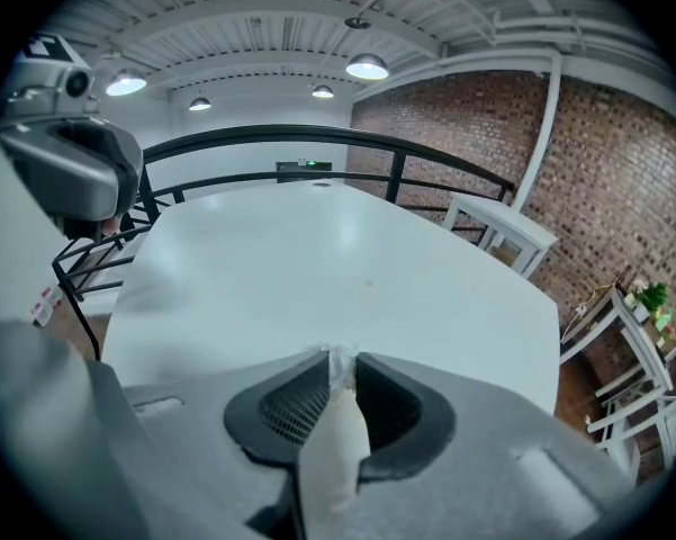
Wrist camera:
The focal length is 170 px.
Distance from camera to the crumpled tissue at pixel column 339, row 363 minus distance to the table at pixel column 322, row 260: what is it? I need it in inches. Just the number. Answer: -4.9
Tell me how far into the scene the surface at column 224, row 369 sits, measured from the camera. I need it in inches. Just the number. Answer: 4.3
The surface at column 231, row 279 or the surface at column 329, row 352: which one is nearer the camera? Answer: surface at column 329, row 352
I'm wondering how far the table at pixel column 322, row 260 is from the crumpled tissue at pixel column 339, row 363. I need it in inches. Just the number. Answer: 5.7
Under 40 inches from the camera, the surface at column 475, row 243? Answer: no
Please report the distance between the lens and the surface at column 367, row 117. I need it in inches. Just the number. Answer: 142.2
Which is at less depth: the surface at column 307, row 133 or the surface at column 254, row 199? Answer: surface at column 254, row 199
